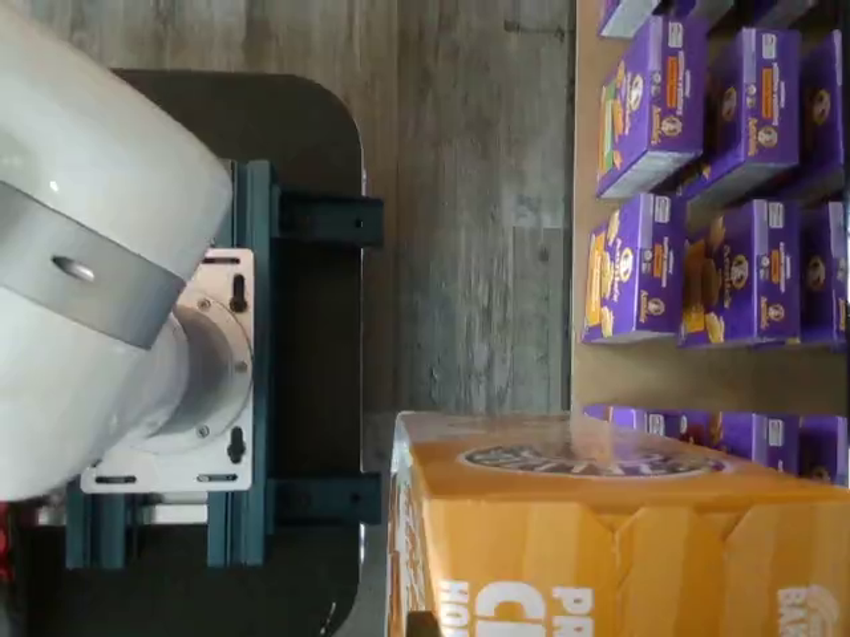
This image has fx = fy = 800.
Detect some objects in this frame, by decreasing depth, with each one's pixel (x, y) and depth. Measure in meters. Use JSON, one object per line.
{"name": "purple cracker box", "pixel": [693, 426], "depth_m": 0.932}
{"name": "purple cracker box", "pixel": [598, 412], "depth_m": 0.919}
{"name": "purple cracker box", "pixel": [741, 287], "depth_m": 0.832}
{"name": "purple cracker box", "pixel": [820, 173], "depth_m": 0.815}
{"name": "purple cracker box", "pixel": [753, 106], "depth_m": 0.813}
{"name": "purple cracker box", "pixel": [652, 106], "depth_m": 0.809}
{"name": "purple cracker box", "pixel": [635, 275], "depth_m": 0.802}
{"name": "purple cracker box", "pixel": [770, 441], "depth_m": 0.787}
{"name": "purple cracker box", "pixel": [656, 422], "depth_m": 0.785}

